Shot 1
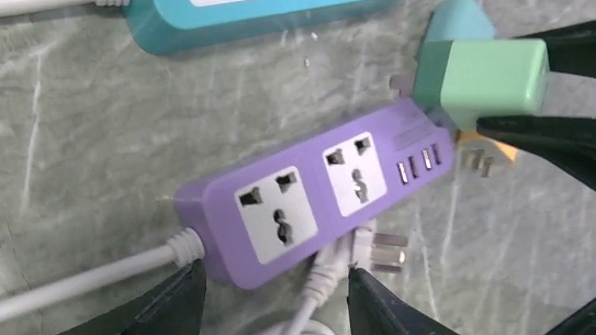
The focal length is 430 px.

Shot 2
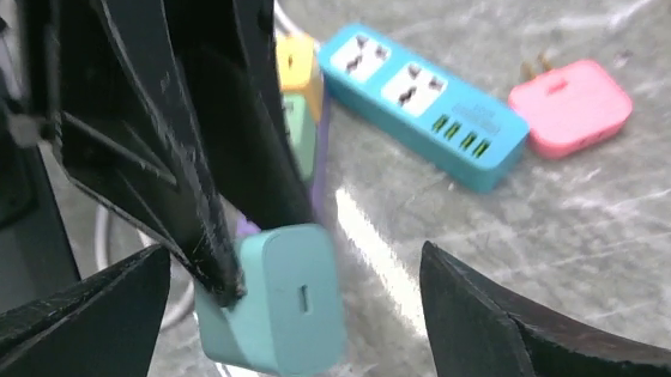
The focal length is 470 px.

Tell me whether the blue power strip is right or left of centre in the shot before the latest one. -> Left.
